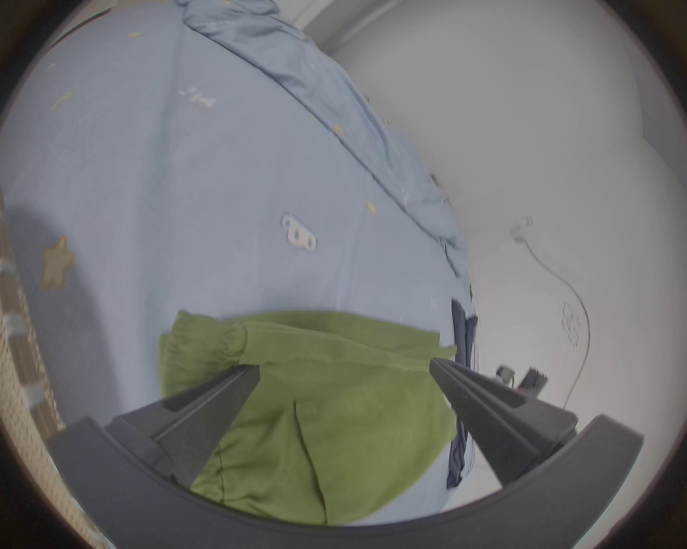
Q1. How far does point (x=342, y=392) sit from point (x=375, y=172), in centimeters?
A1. 43.5 cm.

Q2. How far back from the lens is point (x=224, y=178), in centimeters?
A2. 15.1 cm.

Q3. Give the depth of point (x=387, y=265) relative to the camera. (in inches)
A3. 13.1 in.

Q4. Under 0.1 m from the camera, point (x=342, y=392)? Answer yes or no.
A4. No.

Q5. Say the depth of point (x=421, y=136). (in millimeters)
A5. 1080 mm.

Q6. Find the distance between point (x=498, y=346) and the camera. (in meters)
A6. 0.759 m.

